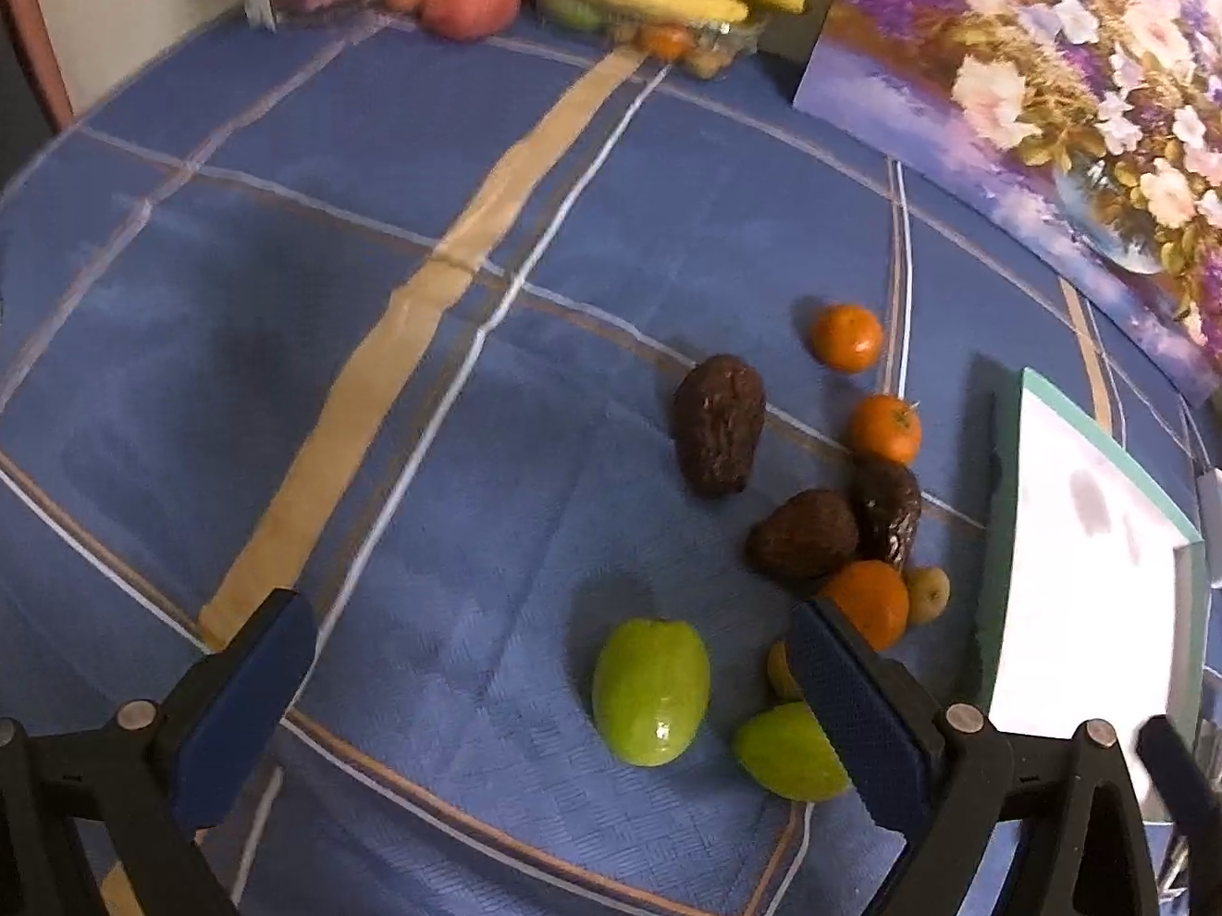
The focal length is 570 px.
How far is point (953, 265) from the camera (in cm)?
29.8
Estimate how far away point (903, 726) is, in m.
0.06
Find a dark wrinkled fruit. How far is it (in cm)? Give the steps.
Pixel: (719, 400)
Edge pixels: (706, 496), (726, 356)
Apparent size = √((726 − 706)² + (496 − 356)²) = 141 px
Real size ≈ 5.5 cm
Distance = focal length × real size ÷ apparent size = 570 × 5.5 ÷ 141 = 22.2 cm
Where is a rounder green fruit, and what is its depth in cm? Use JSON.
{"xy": [652, 680], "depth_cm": 15.8}
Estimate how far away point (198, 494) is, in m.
0.19
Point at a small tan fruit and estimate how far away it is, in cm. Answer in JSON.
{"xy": [930, 587], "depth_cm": 18.8}
